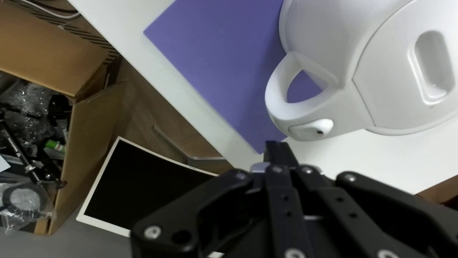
(1) If this photo were rotated 180 degrees, which would then sit nearer the top edge, the small white switch near (310, 131) or the kettle near (373, 47)?
Solution: the small white switch
(2) If a level laser beam moves downward across the image from its top, which of the kettle near (373, 47) or the small white switch near (310, 131) does it cross first?
Solution: the kettle
